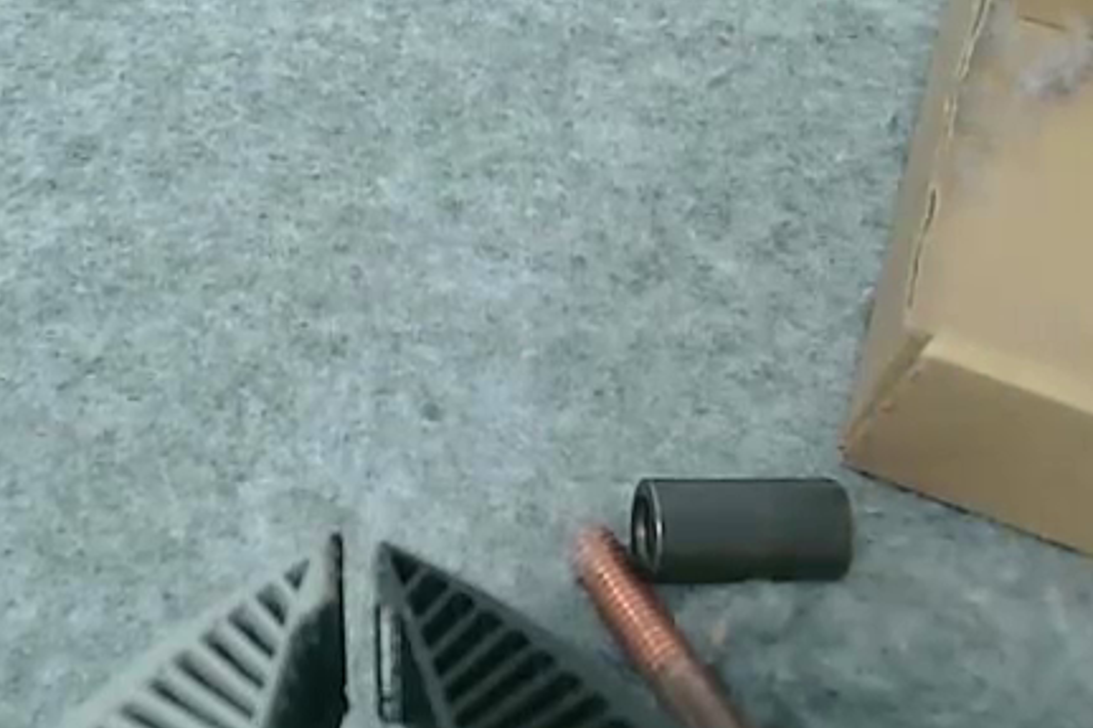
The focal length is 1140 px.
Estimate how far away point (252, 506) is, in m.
0.201
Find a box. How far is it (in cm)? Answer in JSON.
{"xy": [1081, 460], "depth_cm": 18.7}
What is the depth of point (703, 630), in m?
0.192
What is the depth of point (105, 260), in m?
0.230
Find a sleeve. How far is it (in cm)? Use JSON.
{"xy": [744, 528], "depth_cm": 18.7}
